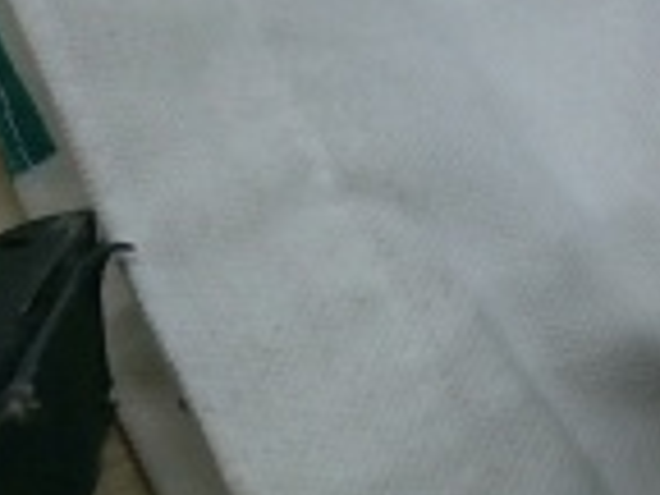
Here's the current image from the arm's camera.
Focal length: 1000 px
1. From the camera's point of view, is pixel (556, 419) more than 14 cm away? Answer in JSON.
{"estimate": false}
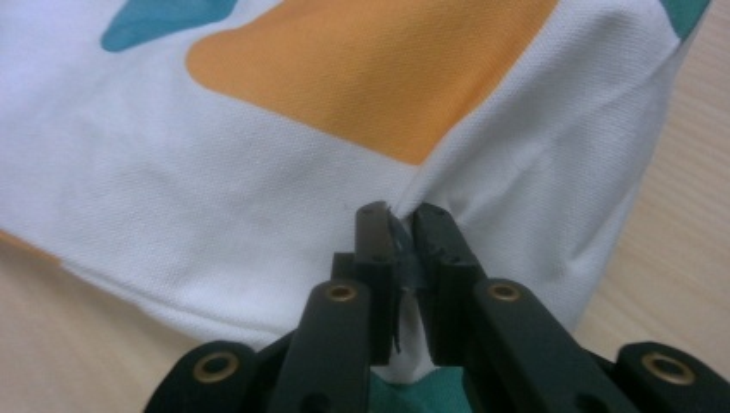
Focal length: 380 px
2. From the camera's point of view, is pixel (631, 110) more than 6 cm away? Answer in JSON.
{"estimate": true}
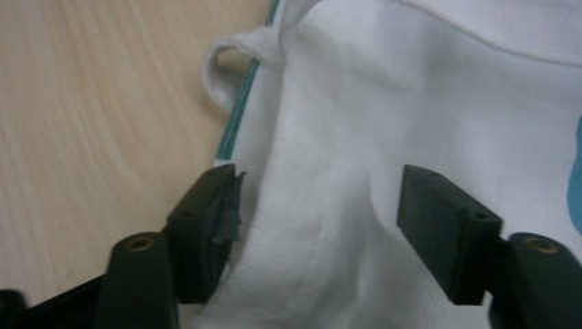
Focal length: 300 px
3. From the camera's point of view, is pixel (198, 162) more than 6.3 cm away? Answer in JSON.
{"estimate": true}
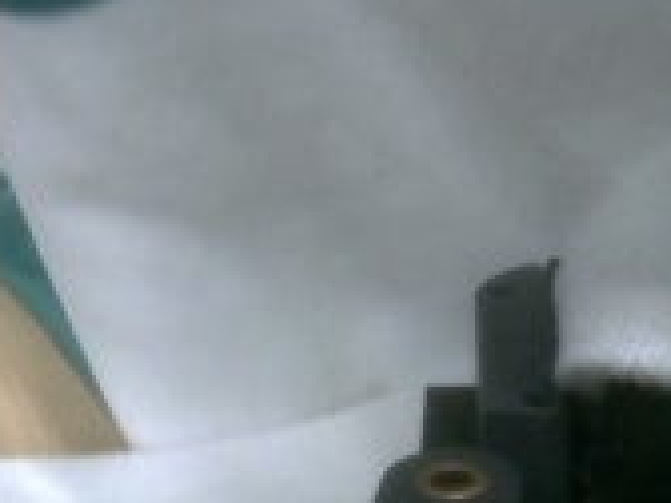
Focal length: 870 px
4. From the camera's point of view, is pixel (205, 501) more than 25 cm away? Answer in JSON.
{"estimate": false}
